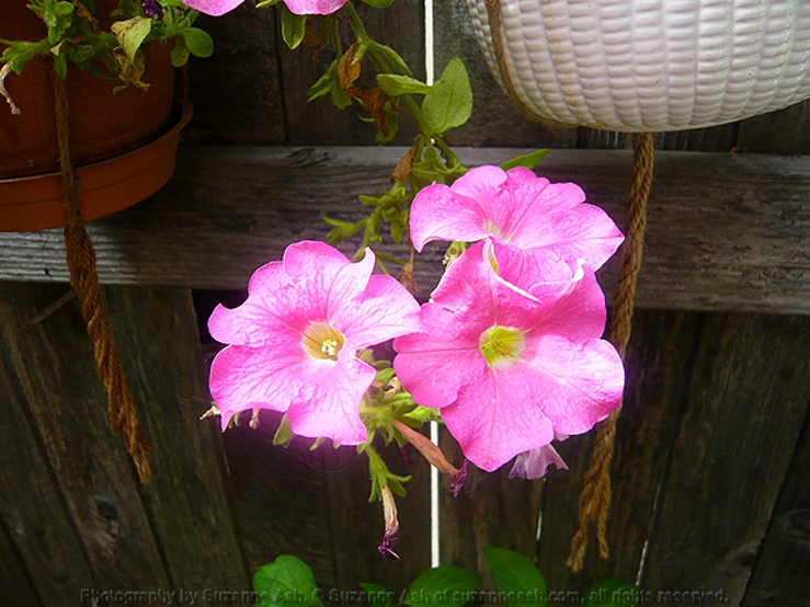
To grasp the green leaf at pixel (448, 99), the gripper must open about 0.7 inches.
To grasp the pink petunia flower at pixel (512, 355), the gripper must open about 3.0 inches.
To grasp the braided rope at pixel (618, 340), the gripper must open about 0.4 inches.
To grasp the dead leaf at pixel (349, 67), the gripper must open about 0.3 inches.
